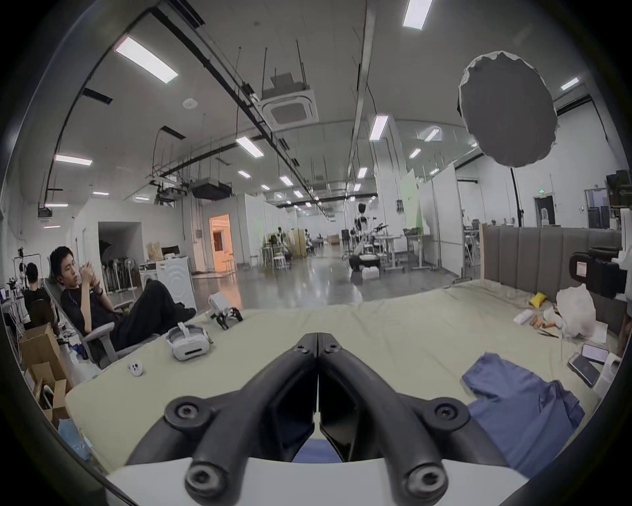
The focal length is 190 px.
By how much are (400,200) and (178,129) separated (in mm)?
7586

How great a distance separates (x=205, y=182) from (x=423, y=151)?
8431mm

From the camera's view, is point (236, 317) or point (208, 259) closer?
point (236, 317)

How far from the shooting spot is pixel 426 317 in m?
0.714

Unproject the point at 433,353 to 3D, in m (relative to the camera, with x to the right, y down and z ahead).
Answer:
(0.376, 0.320, 0.467)

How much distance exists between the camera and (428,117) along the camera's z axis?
4566mm

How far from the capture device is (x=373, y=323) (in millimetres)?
772

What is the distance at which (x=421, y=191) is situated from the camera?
357.3cm

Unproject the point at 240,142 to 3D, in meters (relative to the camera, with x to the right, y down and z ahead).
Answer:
(-1.785, -2.612, 3.659)

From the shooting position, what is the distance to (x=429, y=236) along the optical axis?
3504 mm

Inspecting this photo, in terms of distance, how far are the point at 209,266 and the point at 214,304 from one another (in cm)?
697.7

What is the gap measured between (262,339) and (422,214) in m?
4.096

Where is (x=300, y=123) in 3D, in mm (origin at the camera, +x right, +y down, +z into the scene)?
(-316, -2615, 3170)

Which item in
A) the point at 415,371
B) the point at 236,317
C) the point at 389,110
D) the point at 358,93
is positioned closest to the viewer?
the point at 415,371

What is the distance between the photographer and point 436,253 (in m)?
3.242

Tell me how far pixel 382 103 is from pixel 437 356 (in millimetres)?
6324

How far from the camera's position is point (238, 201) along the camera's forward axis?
664.8 cm

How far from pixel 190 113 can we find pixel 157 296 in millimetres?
5749

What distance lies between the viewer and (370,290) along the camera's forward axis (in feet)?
9.029

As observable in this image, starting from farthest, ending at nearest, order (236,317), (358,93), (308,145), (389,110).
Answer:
(308,145) > (389,110) > (358,93) > (236,317)

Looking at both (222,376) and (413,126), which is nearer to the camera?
(222,376)

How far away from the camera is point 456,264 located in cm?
244.4

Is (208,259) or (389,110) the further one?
(208,259)
